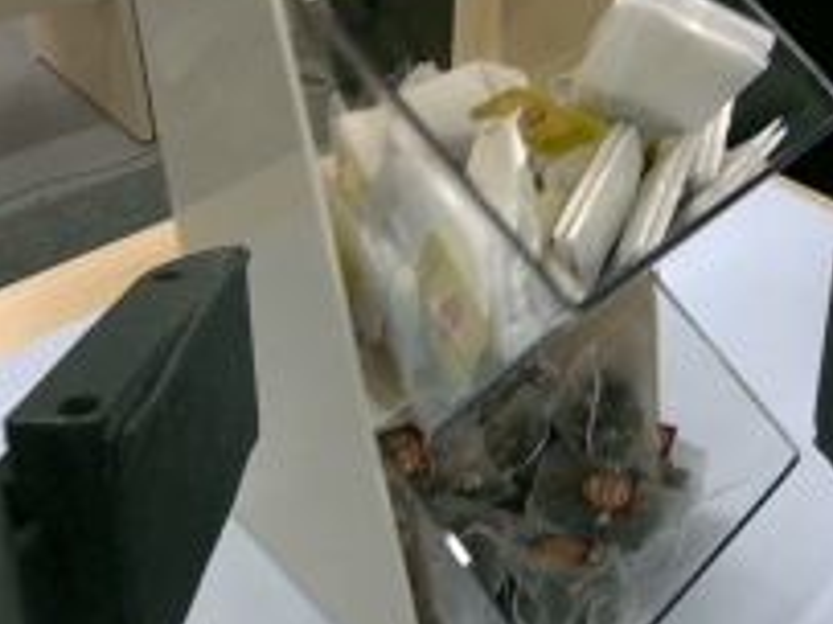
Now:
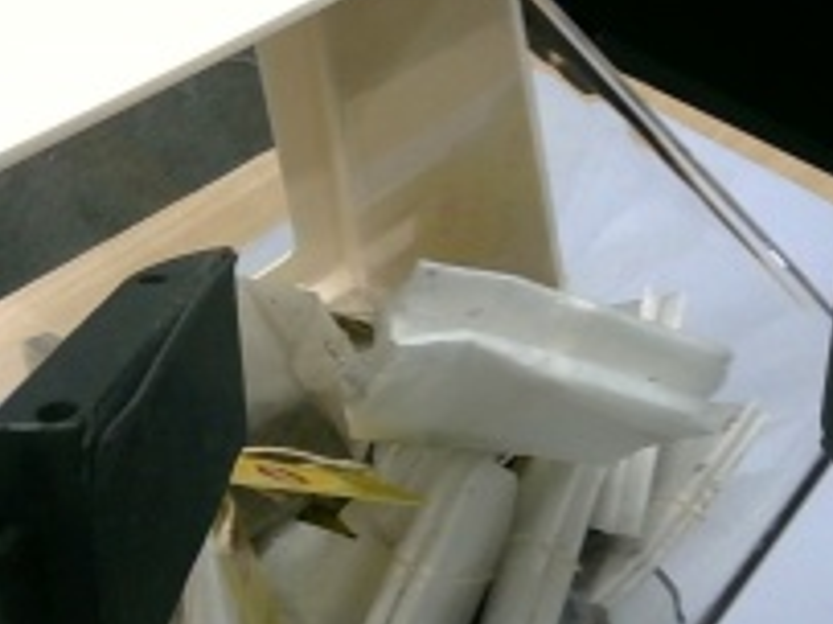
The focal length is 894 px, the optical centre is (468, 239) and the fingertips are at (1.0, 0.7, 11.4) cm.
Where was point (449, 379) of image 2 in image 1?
[638, 38]
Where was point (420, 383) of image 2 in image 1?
[623, 41]
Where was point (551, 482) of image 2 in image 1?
[665, 153]
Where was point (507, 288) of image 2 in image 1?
out of view
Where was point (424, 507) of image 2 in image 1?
[602, 143]
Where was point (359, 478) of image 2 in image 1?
[568, 122]
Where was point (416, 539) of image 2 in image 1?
[598, 160]
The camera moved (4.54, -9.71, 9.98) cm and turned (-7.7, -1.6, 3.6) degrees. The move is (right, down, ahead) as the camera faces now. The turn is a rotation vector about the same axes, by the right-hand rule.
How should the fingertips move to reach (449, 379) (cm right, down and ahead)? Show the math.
Same point in image 1: (638, 38)
Lens distortion: small
With the camera's turn undone = (638, 38) rotated by (7.7, 1.6, -3.6) degrees = (654, -106)
Disparity in y = -106 - 379 = -485 px
Pixels from centre = -106 - 239 = -345 px
Depth = (focal length × move down - pixels from centre × move ahead) / disparity = (894 × (-9.71) - (-345) × 9.98) / (-485) = (-8680.74 - (-3443.1)) / (-485) = -5237.64 / (-485) = 10.8 cm
Right of the camera = (x - centre x) × depth / focal length = (449 - 468) × 10.8 / 894 = -0.2 cm
Down from the camera = (y - centre y) × depth / focal length = (379 - 239) × 10.8 / 894 = 1.7 cm
From the fingertips = (right, down, depth) - fingertips = (-0.2, 1.7, 10.8) - (1.0, 0.7, 11.4) = (-1.2, 1.0, -0.6) cm
Between the fingers? yes
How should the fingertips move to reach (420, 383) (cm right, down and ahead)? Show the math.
Same point in image 1: (623, 41)
Lens distortion: small
With the camera's turn undone = (623, 41) rotated by (7.7, 1.6, -3.6) degrees = (639, -102)
Disparity in y = -102 - 383 = -485 px
Pixels from centre = -102 - 239 = -341 px
Depth = (focal length × move down - pixels from centre × move ahead) / disparity = (894 × (-9.71) - (-341) × 9.98) / (-485) = (-8680.74 - (-3403.18)) / (-485) = -5277.56 / (-485) = 10.9 cm
Right of the camera = (x - centre x) × depth / focal length = (420 - 468) × 10.9 / 894 = -0.6 cm
Down from the camera = (y - centre y) × depth / focal length = (383 - 239) × 10.9 / 894 = 1.8 cm
From the fingertips = (right, down, depth) - fingertips = (-0.6, 1.8, 10.9) - (1.0, 0.7, 11.4) = (-1.6, 1.1, -0.5) cm
Between the fingers? yes
